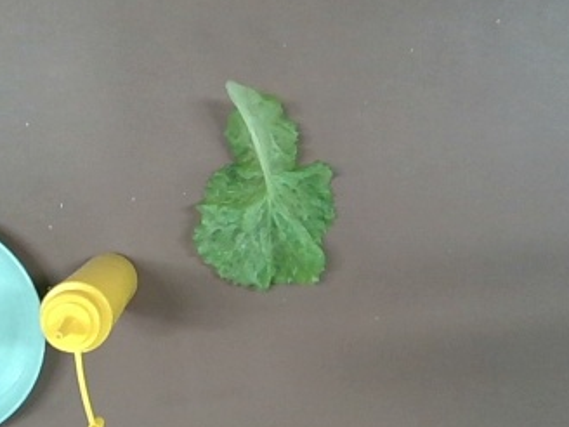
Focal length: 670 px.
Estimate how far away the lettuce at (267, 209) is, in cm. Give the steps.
Actual size ~ 14.2 cm
Opposite edges: (248, 288), (289, 119)
Size in the image = sqrt((289 - 248)**2 + (288 - 119)**2) = 174 px
Depth = focal length * actual size / size in the image = 670 * 14.2 / 174 = 54.7 cm
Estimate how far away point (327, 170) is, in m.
0.55
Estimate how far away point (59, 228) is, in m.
0.57
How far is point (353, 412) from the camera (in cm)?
58.9
